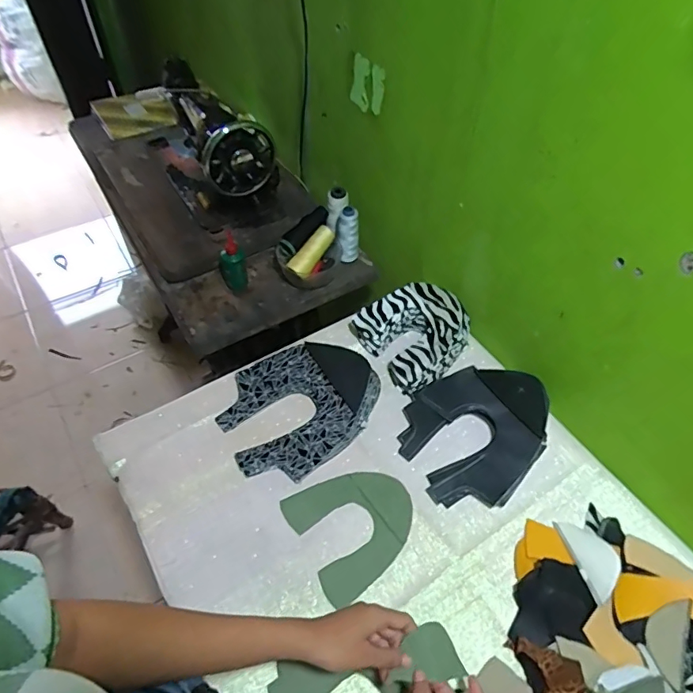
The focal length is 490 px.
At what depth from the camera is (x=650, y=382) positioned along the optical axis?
611 mm

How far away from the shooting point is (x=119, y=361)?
67.72 inches

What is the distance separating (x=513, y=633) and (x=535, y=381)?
0.341 metres

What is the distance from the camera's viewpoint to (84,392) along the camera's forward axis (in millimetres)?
1626

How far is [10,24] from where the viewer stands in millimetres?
2100

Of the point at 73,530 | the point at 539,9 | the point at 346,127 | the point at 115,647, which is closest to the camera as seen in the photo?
the point at 115,647

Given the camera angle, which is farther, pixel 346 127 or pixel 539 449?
pixel 346 127

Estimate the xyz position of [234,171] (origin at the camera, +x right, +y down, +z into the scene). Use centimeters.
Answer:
(-20.7, -32.4, 91.0)

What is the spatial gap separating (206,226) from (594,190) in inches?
28.46

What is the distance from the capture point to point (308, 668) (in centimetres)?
55.9

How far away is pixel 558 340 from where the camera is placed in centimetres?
70.8

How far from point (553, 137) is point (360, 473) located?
0.498 metres

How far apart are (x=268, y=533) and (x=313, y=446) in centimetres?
13.0

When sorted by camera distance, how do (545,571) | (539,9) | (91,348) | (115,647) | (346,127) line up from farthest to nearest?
(91,348) → (346,127) → (545,571) → (539,9) → (115,647)

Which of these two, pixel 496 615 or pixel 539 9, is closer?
pixel 539 9

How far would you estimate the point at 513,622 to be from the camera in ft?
1.951

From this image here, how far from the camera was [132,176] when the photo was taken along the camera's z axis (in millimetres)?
1077

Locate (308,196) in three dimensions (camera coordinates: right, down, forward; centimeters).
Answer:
(-8.7, -33.9, 111.2)

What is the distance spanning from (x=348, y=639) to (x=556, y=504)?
368 mm

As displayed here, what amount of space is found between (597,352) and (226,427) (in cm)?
53.8

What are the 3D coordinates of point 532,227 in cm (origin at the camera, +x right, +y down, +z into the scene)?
(24.5, -15.7, 65.1)

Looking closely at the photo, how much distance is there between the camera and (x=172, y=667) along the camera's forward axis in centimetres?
40.8

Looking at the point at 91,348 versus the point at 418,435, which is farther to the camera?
the point at 91,348
